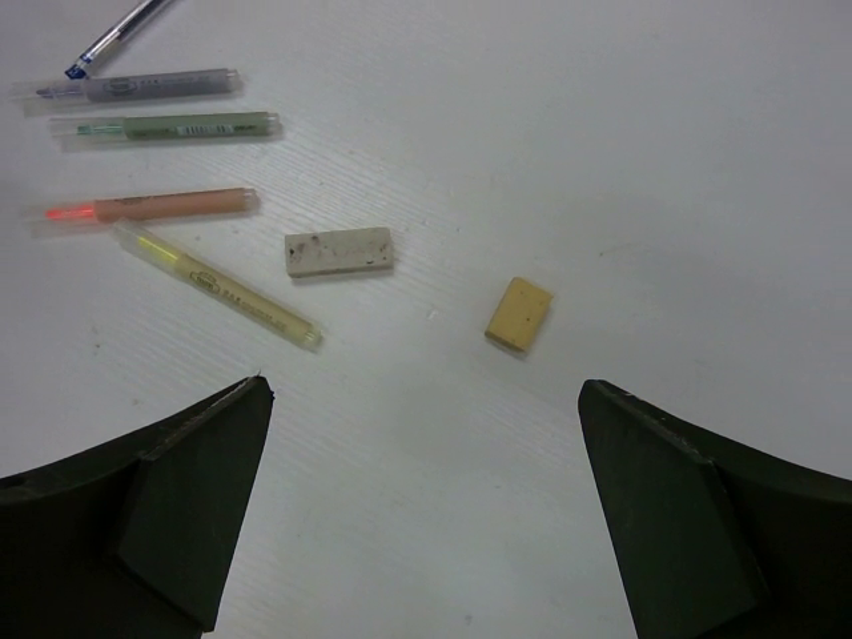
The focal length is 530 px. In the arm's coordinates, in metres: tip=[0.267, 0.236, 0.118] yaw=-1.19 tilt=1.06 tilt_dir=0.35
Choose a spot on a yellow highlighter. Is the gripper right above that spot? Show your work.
Yellow highlighter: at (140, 242)
Going straight down, the gripper lands at: (414, 405)
Offset right in the picture ~ -0.141 m
Offset up in the picture ~ 0.082 m
Picture right, in the arm's axes = (cos(yaw), sin(yaw)) = (cos(-1.19), sin(-1.19)) = (0.372, -0.928)
Picture up, in the arm's axes = (-sin(yaw), cos(yaw)) = (0.928, 0.372)
Move = offset right * picture right + offset up * picture up = -0.141 * (0.372, -0.928) + 0.082 * (0.928, 0.372) = (0.024, 0.161) m
New position = tip + move = (0.267, 0.236) + (0.024, 0.161) = (0.291, 0.397) m
Distance to move = sqrt(0.024**2 + 0.161**2) = 0.163 m
Lined up (within 0.02 m)? 0.163 >= 0.02, so no
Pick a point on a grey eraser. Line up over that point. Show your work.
Grey eraser: at (362, 249)
Going straight down, the gripper lands at: (414, 405)
Offset right in the picture ~ -0.026 m
Offset up in the picture ~ 0.077 m
Picture right, in the arm's axes = (cos(yaw), sin(yaw)) = (cos(-1.19), sin(-1.19)) = (0.372, -0.928)
Picture up, in the arm's axes = (-sin(yaw), cos(yaw)) = (0.928, 0.372)
Move = offset right * picture right + offset up * picture up = -0.026 * (0.372, -0.928) + 0.077 * (0.928, 0.372) = (0.062, 0.053) m
New position = tip + move = (0.267, 0.236) + (0.062, 0.053) = (0.329, 0.289) m
Distance to move = sqrt(0.062**2 + 0.053**2) = 0.082 m
Lined up before moving (within 0.02 m)? 0.082 >= 0.02, so no
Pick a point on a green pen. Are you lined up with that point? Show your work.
Green pen: at (75, 132)
Going straight down, the gripper lands at: (414, 405)
Offset right in the picture ~ -0.183 m
Offset up in the picture ~ 0.145 m
Picture right, in the arm's axes = (cos(yaw), sin(yaw)) = (cos(-1.19), sin(-1.19)) = (0.372, -0.928)
Picture up, in the arm's axes = (-sin(yaw), cos(yaw)) = (0.928, 0.372)
Move = offset right * picture right + offset up * picture up = -0.183 * (0.372, -0.928) + 0.145 * (0.928, 0.372) = (0.066, 0.224) m
New position = tip + move = (0.267, 0.236) + (0.066, 0.224) = (0.333, 0.460) m
Distance to move = sqrt(0.066**2 + 0.224**2) = 0.234 m
Lined up (within 0.02 m)? 0.234 >= 0.02, so no
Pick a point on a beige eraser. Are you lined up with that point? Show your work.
Beige eraser: at (519, 316)
Going straight down, the gripper lands at: (414, 405)
Offset right in the picture ~ 0.053 m
Offset up in the picture ~ 0.043 m
Picture right, in the arm's axes = (cos(yaw), sin(yaw)) = (cos(-1.19), sin(-1.19)) = (0.372, -0.928)
Picture up, in the arm's axes = (-sin(yaw), cos(yaw)) = (0.928, 0.372)
Move = offset right * picture right + offset up * picture up = 0.053 * (0.372, -0.928) + 0.043 * (0.928, 0.372) = (0.060, -0.033) m
New position = tip + move = (0.267, 0.236) + (0.060, -0.033) = (0.327, 0.203) m
Distance to move = sqrt(0.060**2 + (-0.033)**2) = 0.068 m
Lined up (within 0.02 m)? 0.068 >= 0.02, so no
